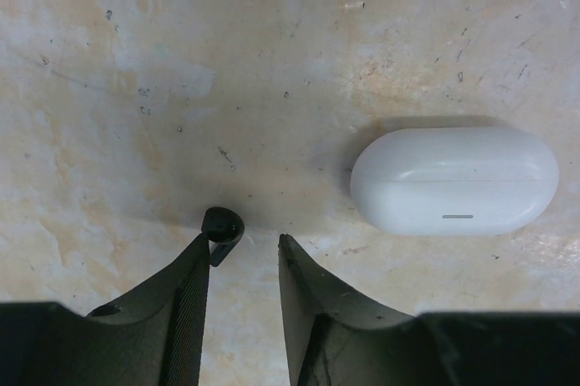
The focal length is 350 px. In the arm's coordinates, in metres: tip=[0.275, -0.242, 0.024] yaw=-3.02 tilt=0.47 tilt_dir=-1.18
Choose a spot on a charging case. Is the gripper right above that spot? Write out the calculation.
Charging case: pixel (447, 181)
Spot straight below the gripper: (246, 234)
Offset right in the picture ≈ 0.069 m
Offset up in the picture ≈ 0.035 m
Picture right, in the arm's axes = (cos(yaw), sin(yaw)) = (cos(-3.02), sin(-3.02)) = (-0.993, -0.121)
Picture up, in the arm's axes = (-sin(yaw), cos(yaw)) = (0.121, -0.993)
Move = offset right × picture right + offset up × picture up = 0.069 × (-0.993, -0.121) + 0.035 × (0.121, -0.993) = (-0.064, -0.043) m
New position = tip + move = (0.275, -0.242) + (-0.064, -0.043) = (0.211, -0.285) m
Distance to move = √((-0.064)² + (-0.043)²) = 0.077 m
Lined up (within 0.02 m)? 0.077 ≥ 0.02, so no
